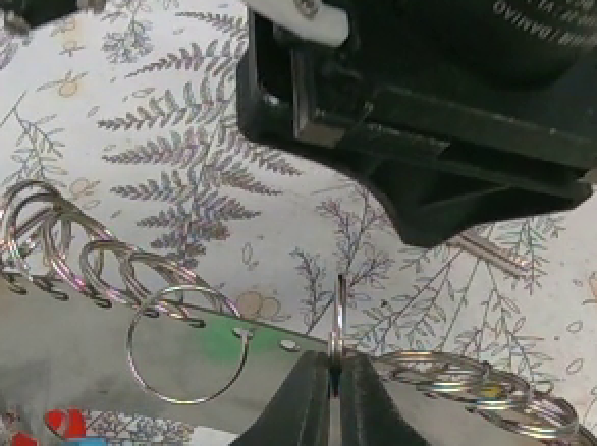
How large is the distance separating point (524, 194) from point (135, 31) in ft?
0.71

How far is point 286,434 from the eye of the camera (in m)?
0.10

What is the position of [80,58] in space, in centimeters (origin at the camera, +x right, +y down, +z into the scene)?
(-9.8, -7.4, 36.9)

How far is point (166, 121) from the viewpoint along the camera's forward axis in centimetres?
34.3

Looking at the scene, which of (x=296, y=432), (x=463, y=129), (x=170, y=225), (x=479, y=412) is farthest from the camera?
(x=170, y=225)

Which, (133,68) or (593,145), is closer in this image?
(593,145)

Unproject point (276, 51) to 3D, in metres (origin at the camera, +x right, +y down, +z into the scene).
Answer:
(-0.005, -0.037, 0.177)

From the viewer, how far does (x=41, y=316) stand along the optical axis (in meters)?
0.18

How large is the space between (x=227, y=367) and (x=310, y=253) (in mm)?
132

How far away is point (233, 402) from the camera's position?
6.93 inches

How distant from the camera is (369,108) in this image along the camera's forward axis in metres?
0.17

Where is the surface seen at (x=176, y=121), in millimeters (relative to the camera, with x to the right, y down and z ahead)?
(-51, -43, 343)

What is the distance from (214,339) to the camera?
0.552 ft

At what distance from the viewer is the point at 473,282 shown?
0.944 feet

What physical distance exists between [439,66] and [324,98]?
0.03 m

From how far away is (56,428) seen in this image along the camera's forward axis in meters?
0.22

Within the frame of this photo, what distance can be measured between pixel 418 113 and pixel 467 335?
128 mm

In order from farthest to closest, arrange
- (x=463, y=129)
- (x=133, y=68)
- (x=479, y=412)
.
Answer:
(x=133, y=68)
(x=463, y=129)
(x=479, y=412)

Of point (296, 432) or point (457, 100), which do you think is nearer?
point (296, 432)

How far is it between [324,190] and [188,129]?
2.62 inches

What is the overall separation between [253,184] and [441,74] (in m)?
0.16

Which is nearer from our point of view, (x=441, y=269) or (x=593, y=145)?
(x=593, y=145)

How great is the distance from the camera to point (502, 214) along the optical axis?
0.24 meters
